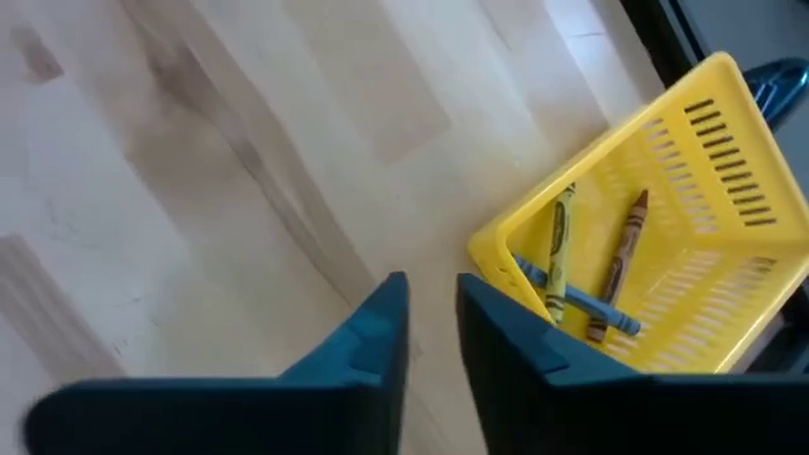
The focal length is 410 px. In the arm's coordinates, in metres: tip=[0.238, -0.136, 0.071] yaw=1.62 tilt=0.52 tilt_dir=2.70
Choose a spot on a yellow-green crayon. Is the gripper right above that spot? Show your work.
Yellow-green crayon: pixel (558, 277)
Where the gripper would land: (378, 283)
Gap right in the picture ~ 0.083 m
Gap up in the picture ~ 0.002 m
Picture right, in the arm's axes = (cos(yaw), sin(yaw)) = (cos(1.62), sin(1.62)) = (-0.049, 0.999)
Picture up, in the arm's axes = (-sin(yaw), cos(yaw)) = (-0.999, -0.049)
Move = gap right * picture right + gap up * picture up = 0.083 * (-0.049, 0.999) + 0.002 * (-0.999, -0.049) = (-0.006, 0.083) m
New position = tip + move = (0.238, -0.136) + (-0.006, 0.083) = (0.232, -0.053) m
Length of the move = sqrt((-0.006)**2 + 0.083**2) = 0.083 m
Lined up (within 0.02 m)? 0.083 >= 0.02, so no
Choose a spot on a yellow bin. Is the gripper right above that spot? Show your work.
Yellow bin: pixel (717, 269)
Where the gripper would land: (378, 283)
Gap right in the picture ~ 0.182 m
Gap up in the picture ~ 0.005 m
Picture right, in the arm's axes = (cos(yaw), sin(yaw)) = (cos(1.62), sin(1.62)) = (-0.049, 0.999)
Picture up, in the arm's axes = (-sin(yaw), cos(yaw)) = (-0.999, -0.049)
Move = gap right * picture right + gap up * picture up = 0.182 * (-0.049, 0.999) + 0.005 * (-0.999, -0.049) = (-0.014, 0.182) m
New position = tip + move = (0.238, -0.136) + (-0.014, 0.182) = (0.224, 0.046) m
Length of the move = sqrt((-0.014)**2 + 0.182**2) = 0.183 m
Lined up (within 0.02 m)? 0.183 >= 0.02, so no
